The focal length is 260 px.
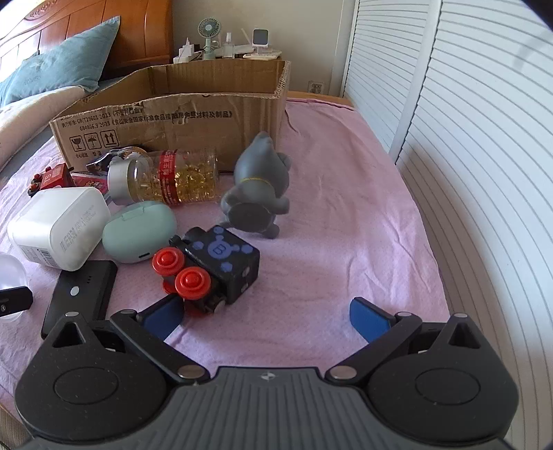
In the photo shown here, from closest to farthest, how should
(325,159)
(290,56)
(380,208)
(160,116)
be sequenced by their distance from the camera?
(160,116)
(380,208)
(325,159)
(290,56)

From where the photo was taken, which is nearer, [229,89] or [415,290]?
[415,290]

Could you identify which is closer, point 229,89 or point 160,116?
point 160,116

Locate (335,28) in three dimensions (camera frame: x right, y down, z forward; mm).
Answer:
(323, -1023, 918)

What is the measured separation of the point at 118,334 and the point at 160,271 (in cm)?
5.1

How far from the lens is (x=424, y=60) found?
1.269 ft

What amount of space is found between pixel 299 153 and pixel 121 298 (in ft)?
0.733

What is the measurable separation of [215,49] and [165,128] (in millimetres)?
1037

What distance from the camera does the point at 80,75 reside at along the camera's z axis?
661 mm

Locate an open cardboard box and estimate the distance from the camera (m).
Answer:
(172, 113), 0.187 m

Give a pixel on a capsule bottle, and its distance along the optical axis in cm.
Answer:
[165, 175], 17.8 cm

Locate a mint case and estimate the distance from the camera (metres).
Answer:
(138, 232), 0.161 metres

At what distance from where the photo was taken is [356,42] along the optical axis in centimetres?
87.8

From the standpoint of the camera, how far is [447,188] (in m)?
0.388

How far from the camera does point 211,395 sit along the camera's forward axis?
0.048 m

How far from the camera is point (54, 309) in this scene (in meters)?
0.126

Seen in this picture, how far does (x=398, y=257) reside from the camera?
176mm

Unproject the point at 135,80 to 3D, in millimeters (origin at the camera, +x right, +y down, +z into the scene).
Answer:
(-219, -257, 322)

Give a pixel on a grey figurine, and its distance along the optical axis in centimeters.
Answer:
[258,194], 16.4 centimeters

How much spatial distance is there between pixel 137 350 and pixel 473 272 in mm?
443

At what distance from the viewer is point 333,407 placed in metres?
0.044
